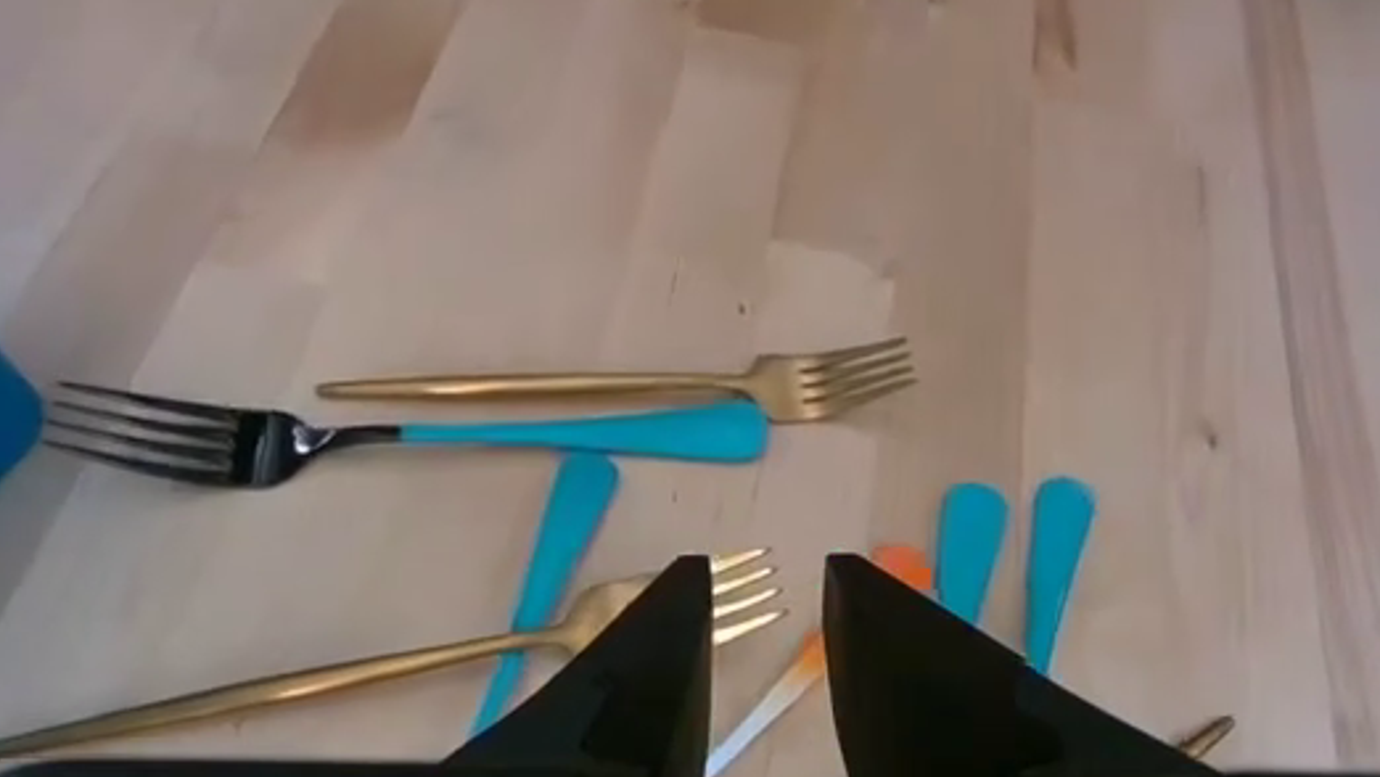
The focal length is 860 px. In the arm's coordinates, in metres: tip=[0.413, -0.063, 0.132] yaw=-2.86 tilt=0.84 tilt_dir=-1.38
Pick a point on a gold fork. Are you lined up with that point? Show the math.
Gold fork: at (627, 384)
Going straight down, the gripper lands at: (678, 747)
Gap right in the picture ≈ -0.016 m
Gap up in the picture ≈ 0.109 m
Picture right, in the arm's axes = (cos(yaw), sin(yaw)) = (cos(-2.86), sin(-2.86)) = (-0.961, -0.278)
Picture up, in the arm's axes = (-sin(yaw), cos(yaw)) = (0.278, -0.961)
Move = gap right × picture right + gap up × picture up = -0.016 × (-0.961, -0.278) + 0.109 × (0.278, -0.961) = (0.046, -0.100) m
Target = tip + move = (0.413, -0.063) + (0.046, -0.100) = (0.459, -0.163) m
Length of the move = √(0.046² + (-0.100)²) = 0.110 m
Lined up (within 0.02 m)? 0.110 ≥ 0.02, so no
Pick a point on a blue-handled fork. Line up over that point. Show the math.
Blue-handled fork: at (400, 437)
Going straight down, the gripper lands at: (678, 747)
Gap right in the picture ≈ -0.085 m
Gap up in the picture ≈ 0.088 m
Picture right, in the arm's axes = (cos(yaw), sin(yaw)) = (cos(-2.86), sin(-2.86)) = (-0.961, -0.278)
Picture up, in the arm's axes = (-sin(yaw), cos(yaw)) = (0.278, -0.961)
Move = gap right × picture right + gap up × picture up = -0.085 × (-0.961, -0.278) + 0.088 × (0.278, -0.961) = (0.106, -0.061) m
Target = tip + move = (0.413, -0.063) + (0.106, -0.061) = (0.519, -0.124) m
Length of the move = √(0.106² + (-0.061)²) = 0.122 m
Already lined up (within 0.02 m)? 0.122 ≥ 0.02, so no
